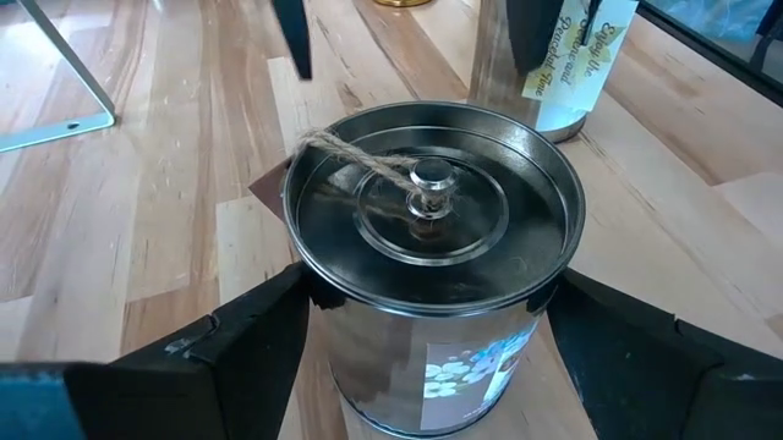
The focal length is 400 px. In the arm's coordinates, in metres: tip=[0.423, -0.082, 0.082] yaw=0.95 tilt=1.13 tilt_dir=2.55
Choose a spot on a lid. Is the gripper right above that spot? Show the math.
Lid: at (442, 251)
Spot straight below the gripper: (430, 292)
Error right in the image ≈ 0.003 m
Error up in the image ≈ -0.002 m
Image right, in the arm's axes = (cos(yaw), sin(yaw)) = (cos(0.95), sin(0.95)) = (0.582, 0.813)
Image up, in the arm's axes = (-sin(yaw), cos(yaw)) = (-0.813, 0.582)
Move = error right · image right + error up · image up = 0.003 · (0.582, 0.813) + (-0.002) · (-0.813, 0.582) = (0.003, 0.001) m
Target = tip + move = (0.423, -0.082) + (0.003, 0.001) = (0.426, -0.081) m
Length of the move = √(0.003² + 0.001²) = 0.003 m
Lined up (within 0.02 m)? 0.003 < 0.02, so yes
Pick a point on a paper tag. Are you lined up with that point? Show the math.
Paper tag: at (567, 81)
Spot straight below the gripper: (430, 292)
Error right in the image ≈ 0.075 m
Error up in the image ≈ 0.127 m
Image right, in the arm's axes = (cos(yaw), sin(yaw)) = (cos(0.95), sin(0.95)) = (0.582, 0.813)
Image up, in the arm's axes = (-sin(yaw), cos(yaw)) = (-0.813, 0.582)
Move = error right · image right + error up · image up = 0.075 · (0.582, 0.813) + 0.127 · (-0.813, 0.582) = (-0.060, 0.135) m
Target = tip + move = (0.423, -0.082) + (-0.060, 0.135) = (0.363, 0.053) m
Length of the move = √((-0.060)² + 0.135²) = 0.148 m
Lined up (within 0.02 m)? 0.148 ≥ 0.02, so no
